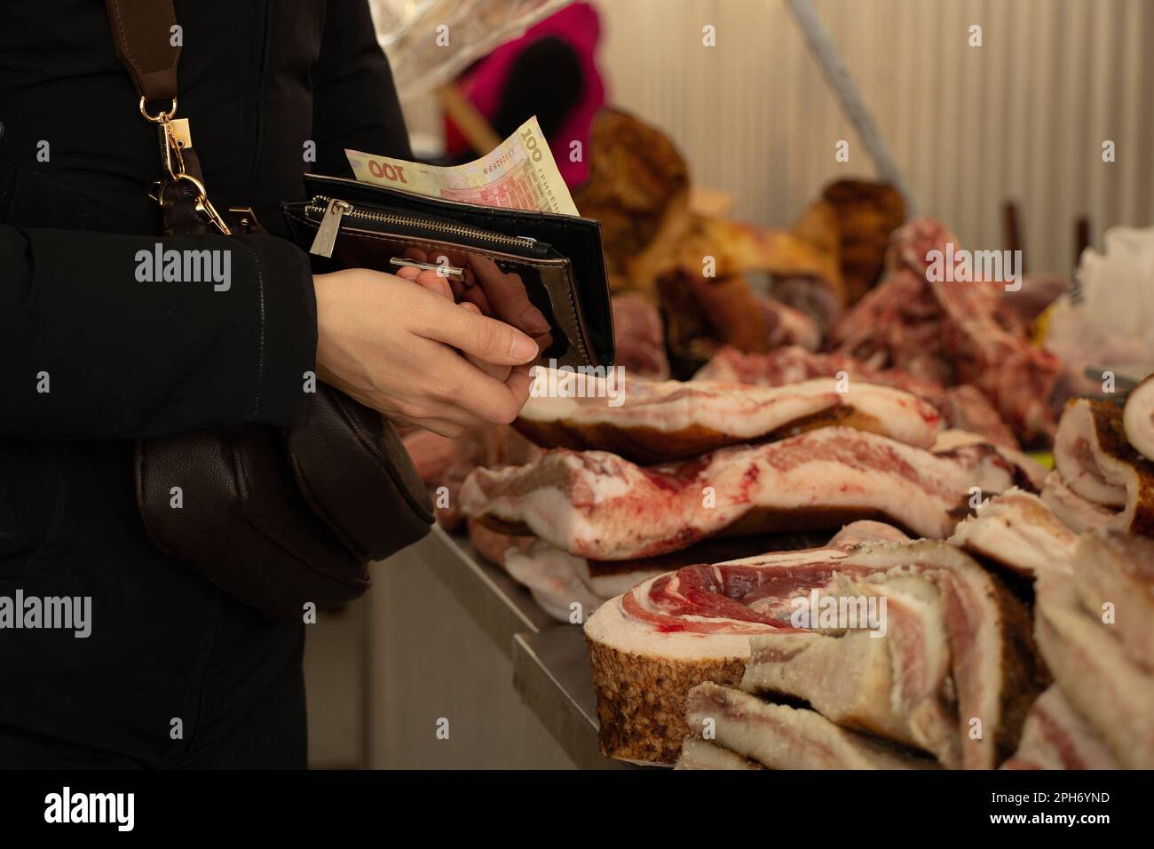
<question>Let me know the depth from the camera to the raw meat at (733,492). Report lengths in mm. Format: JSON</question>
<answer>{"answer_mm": 1119}</answer>
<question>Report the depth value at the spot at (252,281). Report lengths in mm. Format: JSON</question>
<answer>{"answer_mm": 927}</answer>
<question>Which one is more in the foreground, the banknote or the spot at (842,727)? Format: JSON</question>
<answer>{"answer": "spot at (842,727)"}</answer>
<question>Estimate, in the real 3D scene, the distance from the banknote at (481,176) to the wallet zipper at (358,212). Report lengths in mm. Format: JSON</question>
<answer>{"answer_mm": 75}</answer>
